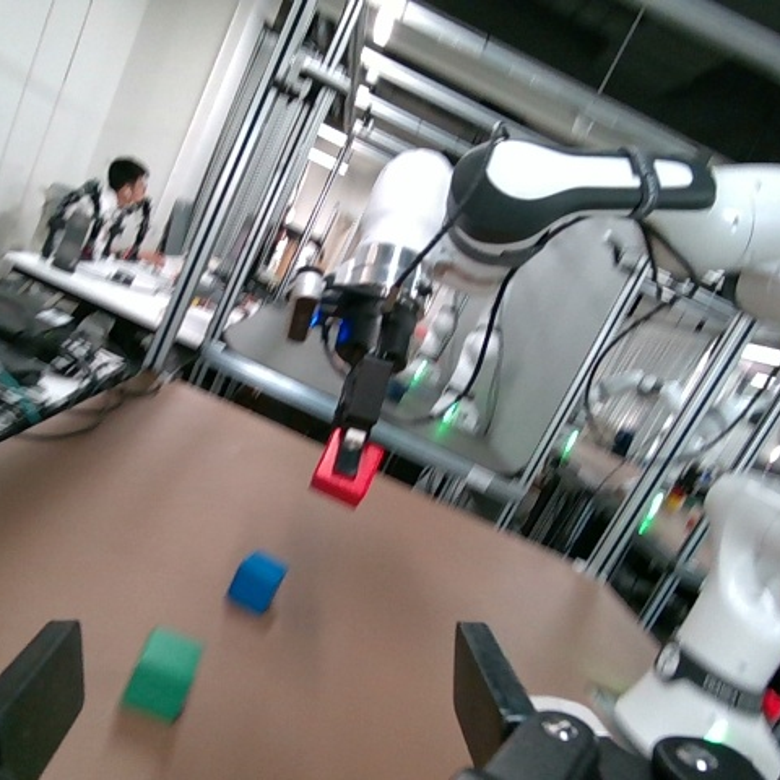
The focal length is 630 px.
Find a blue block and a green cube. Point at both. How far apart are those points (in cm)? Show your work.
Blue block: pixel (260, 576), depth ≈ 73.0 cm
Green cube: pixel (166, 667), depth ≈ 51.9 cm
Offset across the image ≈ 6.4 cm
Depth offset = 73.0 - 51.9 = 21.1 cm
Total distance = sqrt(offset across the image^2 + depth offset^2) = sqrt(6.4^2 + 21.1^2) = 22.0 cm
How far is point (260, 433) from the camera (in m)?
1.374
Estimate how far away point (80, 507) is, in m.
0.775
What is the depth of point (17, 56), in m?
3.044
